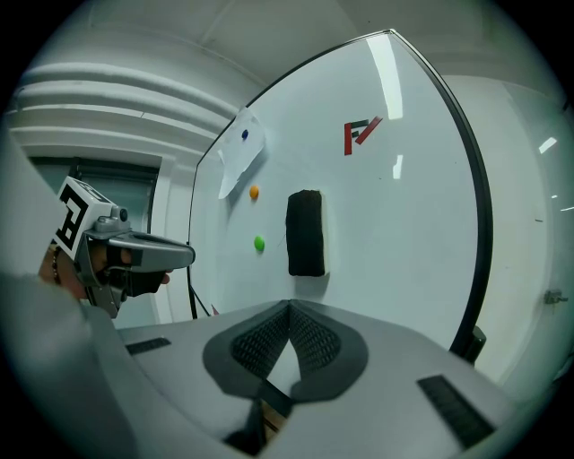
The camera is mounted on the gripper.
Comparing the surface at (217, 290) with the eraser at (306, 233), the nearer to the camera is the eraser at (306, 233).
The eraser at (306, 233) lies at a distance from the surface at (217, 290) of about 460 millimeters.
For the surface at (334, 216) versus the surface at (292, 149), closer to the camera is the surface at (334, 216).
distance from the surface at (300, 279) to the surface at (313, 173) is roughly 171 millimeters
